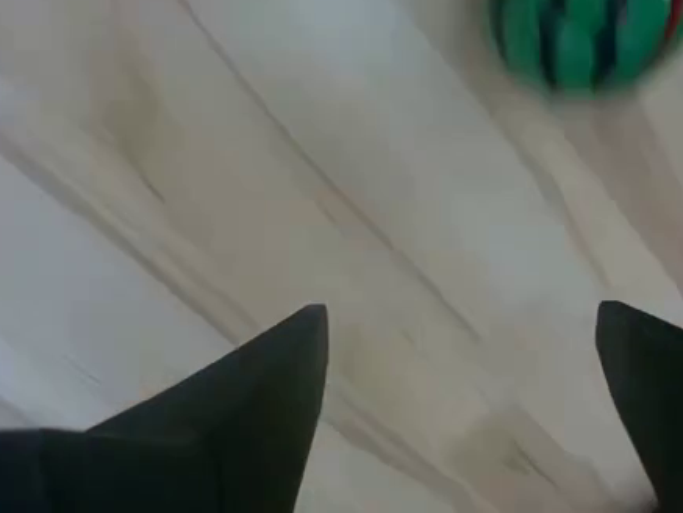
<question>Looking at the image, is the small green striped ball near (599,16) situated on the gripper's left or right?</question>
<answer>right</answer>
<question>Along the approach vector, what's the offset from the TCP to the small green striped ball near (599,16) (cm)?</question>
<answer>6.0 centimeters</answer>
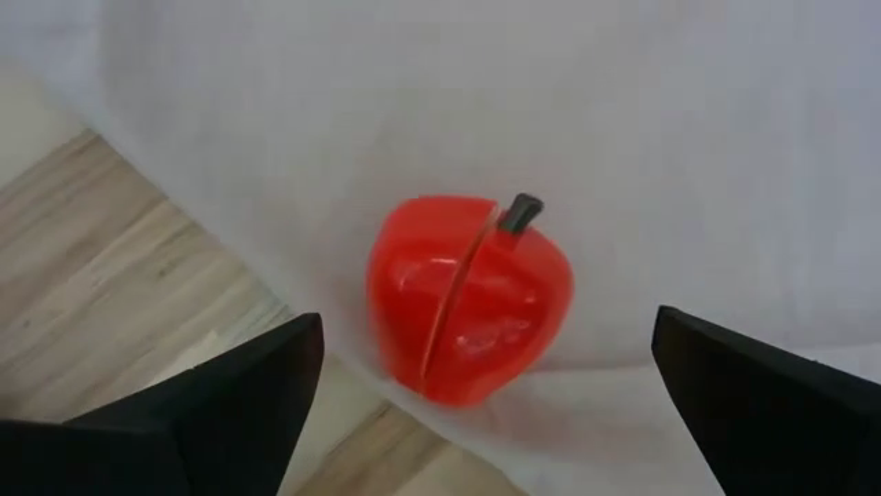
<question>Along the approach vector, what's the offset from the TCP to the red apple near (468,299) (cm)?</question>
<answer>1.2 centimeters</answer>
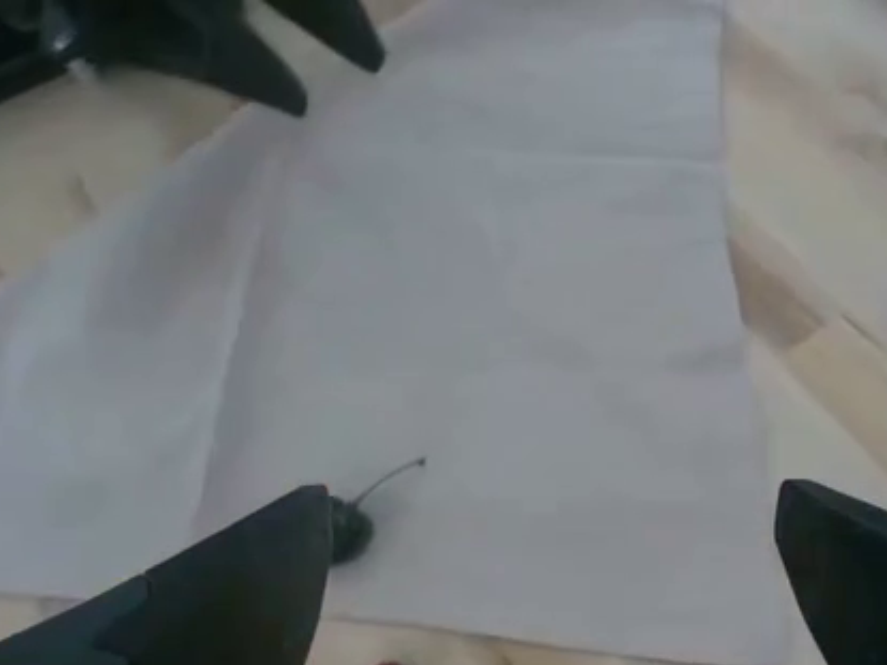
<question>Along the approach vector, what's the offset from the TCP to the dark cherry near (347,533) (cm)?</question>
<answer>13.2 centimeters</answer>
